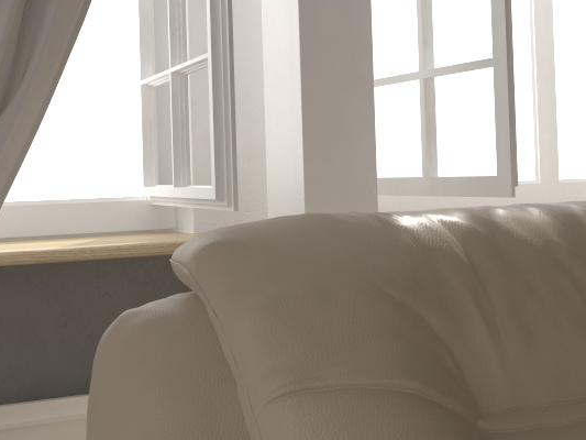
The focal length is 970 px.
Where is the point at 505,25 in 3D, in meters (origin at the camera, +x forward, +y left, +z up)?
(2.27, -0.49, 0.45)

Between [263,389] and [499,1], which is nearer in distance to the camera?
[263,389]

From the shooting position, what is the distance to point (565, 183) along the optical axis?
3.27 meters

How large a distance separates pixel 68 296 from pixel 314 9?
0.92 meters

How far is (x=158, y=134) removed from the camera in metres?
2.61

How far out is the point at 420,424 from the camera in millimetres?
1020

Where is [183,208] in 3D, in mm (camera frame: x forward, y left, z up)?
(2610, 295, 31)

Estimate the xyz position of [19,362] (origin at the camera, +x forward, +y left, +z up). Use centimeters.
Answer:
(235, 66, -34)

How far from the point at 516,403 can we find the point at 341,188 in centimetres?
122

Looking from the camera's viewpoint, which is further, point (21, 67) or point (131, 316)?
point (21, 67)

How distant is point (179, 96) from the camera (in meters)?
2.27

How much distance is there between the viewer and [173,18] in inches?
88.7

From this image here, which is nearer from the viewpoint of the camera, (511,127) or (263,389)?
(263,389)

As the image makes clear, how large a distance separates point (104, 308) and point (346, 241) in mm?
1375

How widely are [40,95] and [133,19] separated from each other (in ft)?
3.32

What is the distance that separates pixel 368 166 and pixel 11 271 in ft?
2.94

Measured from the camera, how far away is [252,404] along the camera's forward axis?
3.44 feet

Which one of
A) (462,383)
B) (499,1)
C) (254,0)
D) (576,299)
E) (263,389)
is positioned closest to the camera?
(263,389)

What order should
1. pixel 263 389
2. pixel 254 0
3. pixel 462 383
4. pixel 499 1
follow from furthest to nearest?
1. pixel 254 0
2. pixel 499 1
3. pixel 462 383
4. pixel 263 389

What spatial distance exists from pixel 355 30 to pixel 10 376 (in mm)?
1174

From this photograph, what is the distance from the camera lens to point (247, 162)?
103 inches

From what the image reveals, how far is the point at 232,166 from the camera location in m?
1.96

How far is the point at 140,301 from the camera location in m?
2.49
